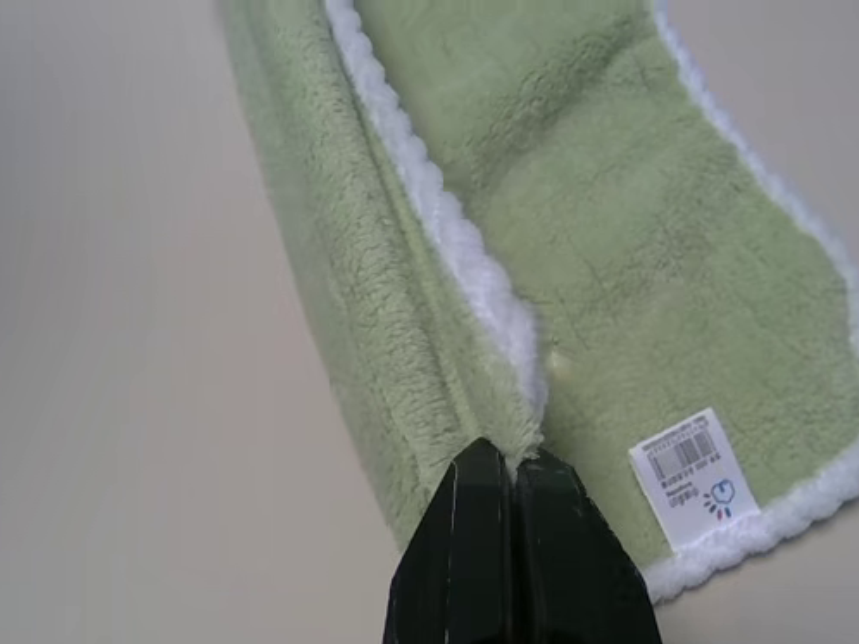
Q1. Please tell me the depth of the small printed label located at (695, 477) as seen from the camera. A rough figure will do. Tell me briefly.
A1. The depth of the small printed label located at (695, 477) is 17 cm.

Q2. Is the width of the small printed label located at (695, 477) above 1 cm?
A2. Yes.

